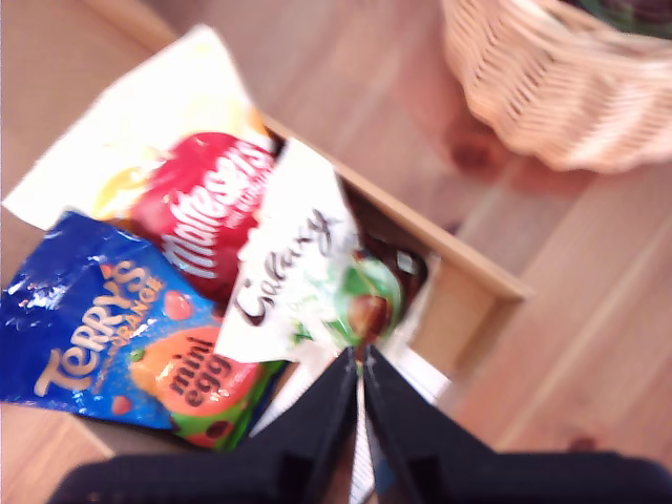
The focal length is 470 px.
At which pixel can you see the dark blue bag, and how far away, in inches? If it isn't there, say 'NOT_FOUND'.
column 117, row 336, 10 inches
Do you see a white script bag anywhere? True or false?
True
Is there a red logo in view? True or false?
True
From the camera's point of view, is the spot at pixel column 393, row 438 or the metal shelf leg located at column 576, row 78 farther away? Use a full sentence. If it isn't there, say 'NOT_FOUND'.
NOT_FOUND
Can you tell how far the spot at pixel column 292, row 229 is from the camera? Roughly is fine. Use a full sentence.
The camera sees the spot at pixel column 292, row 229 at a depth of 10 inches.
